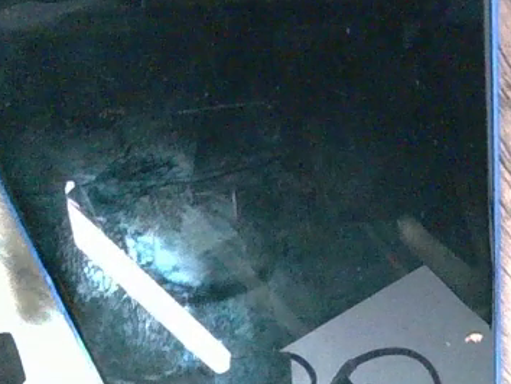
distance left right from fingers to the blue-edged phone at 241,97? 0.2 inches to the left.
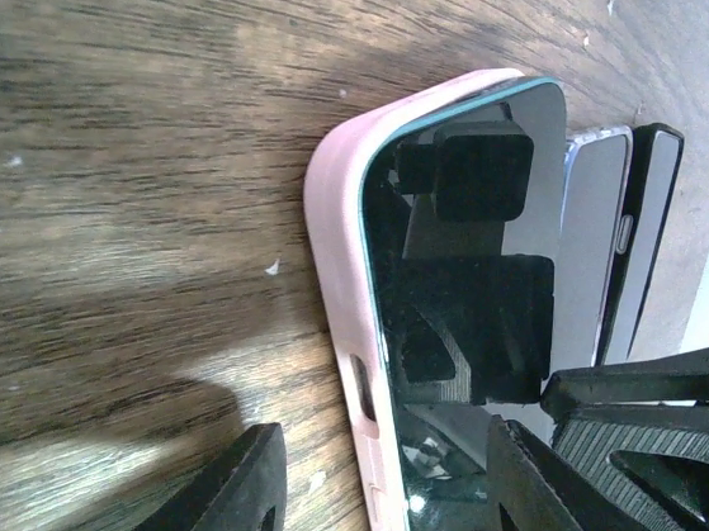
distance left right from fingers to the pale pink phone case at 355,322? 0.2 inches to the left.
